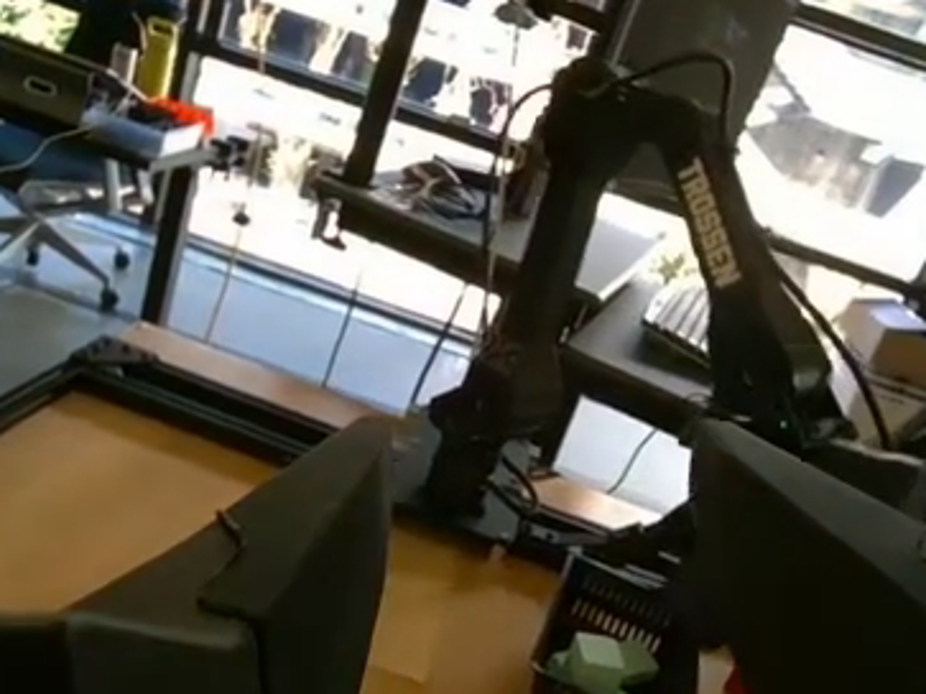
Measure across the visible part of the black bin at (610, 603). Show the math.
Real size ~ 11.4 cm
Edges: (539, 642), (698, 689)
Size in the image = sqrt((698 - 539)**2 + (689 - 642)**2) = 166 px
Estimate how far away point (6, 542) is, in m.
0.559
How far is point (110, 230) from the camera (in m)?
3.379
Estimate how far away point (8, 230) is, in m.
2.987
